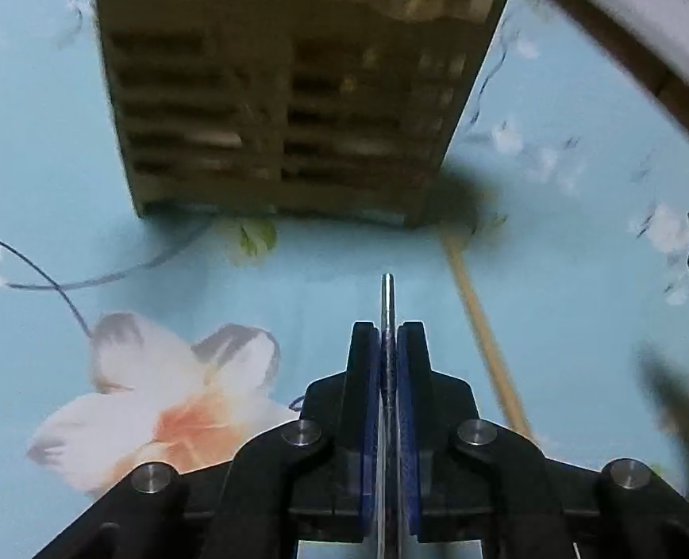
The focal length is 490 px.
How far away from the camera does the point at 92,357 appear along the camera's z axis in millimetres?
190

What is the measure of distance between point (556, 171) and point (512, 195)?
0.05 metres

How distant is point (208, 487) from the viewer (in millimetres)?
72

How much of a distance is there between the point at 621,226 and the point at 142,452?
0.970 ft

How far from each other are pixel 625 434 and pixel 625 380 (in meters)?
0.03

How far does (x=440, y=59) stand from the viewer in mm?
165

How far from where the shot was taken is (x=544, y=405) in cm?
20.9

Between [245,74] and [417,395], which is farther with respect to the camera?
[245,74]

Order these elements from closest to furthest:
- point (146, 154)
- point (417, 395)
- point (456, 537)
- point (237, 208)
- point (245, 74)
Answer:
point (456, 537), point (417, 395), point (245, 74), point (146, 154), point (237, 208)

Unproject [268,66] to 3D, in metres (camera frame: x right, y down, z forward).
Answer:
(-0.029, -0.077, 0.168)

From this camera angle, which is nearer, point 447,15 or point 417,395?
point 417,395

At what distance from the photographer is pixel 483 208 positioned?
27.4 centimetres

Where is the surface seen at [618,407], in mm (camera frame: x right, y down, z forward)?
(131, 66, 211)

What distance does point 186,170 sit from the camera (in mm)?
213

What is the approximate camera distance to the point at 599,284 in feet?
0.83

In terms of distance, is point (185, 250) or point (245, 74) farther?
point (185, 250)

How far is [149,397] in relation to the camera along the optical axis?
18.6cm

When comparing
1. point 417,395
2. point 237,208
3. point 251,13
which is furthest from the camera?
point 237,208

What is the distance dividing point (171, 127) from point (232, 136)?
2.6 cm

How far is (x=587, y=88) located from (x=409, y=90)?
0.30 metres

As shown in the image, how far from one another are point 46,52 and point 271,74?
0.26 m

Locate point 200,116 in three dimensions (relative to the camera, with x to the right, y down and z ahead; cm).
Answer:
(-6.0, -6.5, 18.9)

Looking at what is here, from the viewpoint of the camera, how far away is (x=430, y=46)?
0.530 feet
